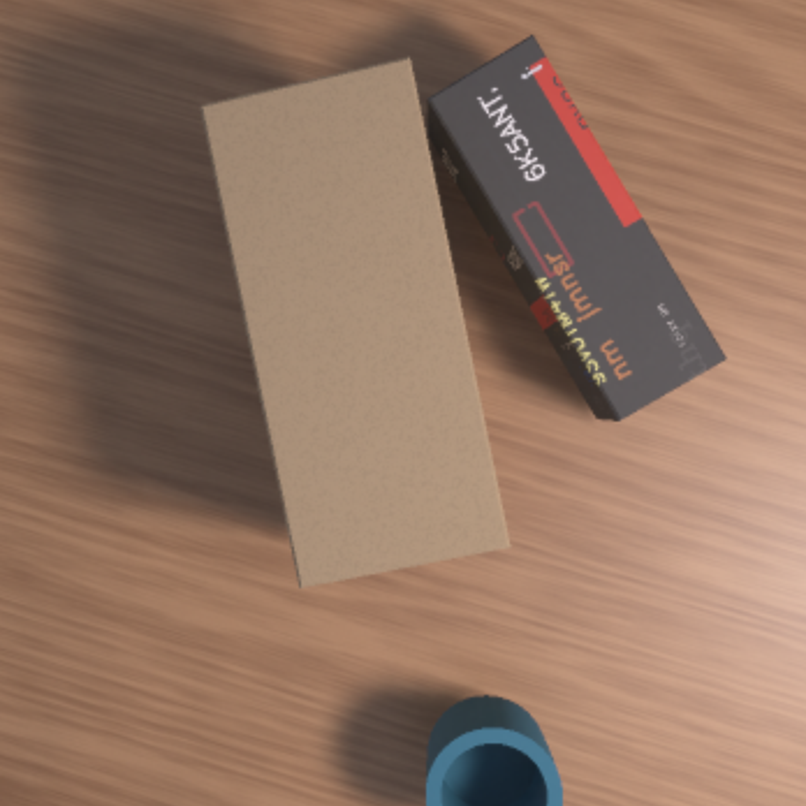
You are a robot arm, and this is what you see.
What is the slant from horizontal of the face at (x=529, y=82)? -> 0 degrees
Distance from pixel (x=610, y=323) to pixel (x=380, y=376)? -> 78 mm
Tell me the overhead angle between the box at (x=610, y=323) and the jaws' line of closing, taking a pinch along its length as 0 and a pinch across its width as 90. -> 60 degrees
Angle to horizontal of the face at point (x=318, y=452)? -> 0 degrees
